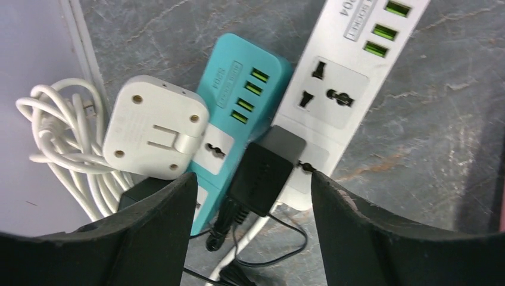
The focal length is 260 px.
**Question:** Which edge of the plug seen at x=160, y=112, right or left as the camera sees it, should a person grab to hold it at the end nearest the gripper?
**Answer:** Right

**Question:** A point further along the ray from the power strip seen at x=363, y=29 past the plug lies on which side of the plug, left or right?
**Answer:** Left

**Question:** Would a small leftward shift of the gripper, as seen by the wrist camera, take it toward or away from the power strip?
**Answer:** Away from

